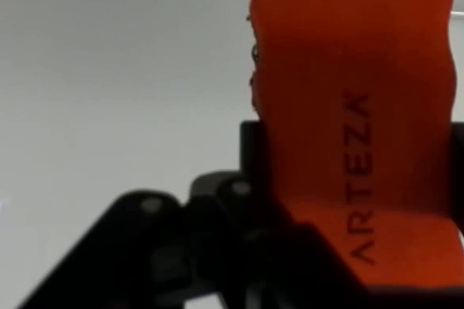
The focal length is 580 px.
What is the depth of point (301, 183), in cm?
15.4
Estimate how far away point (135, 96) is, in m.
0.349
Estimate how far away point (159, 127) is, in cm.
35.0
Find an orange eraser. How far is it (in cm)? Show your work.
Pixel: (351, 43)
Edges: (266, 135), (449, 126)
Apparent span = √((449 - 266)² + (135 - 126)²) = 183 px
Physical span ≈ 4.8 cm
Distance = focal length × physical span / apparent span = 580 × 4.8 / 183 = 15.2 cm
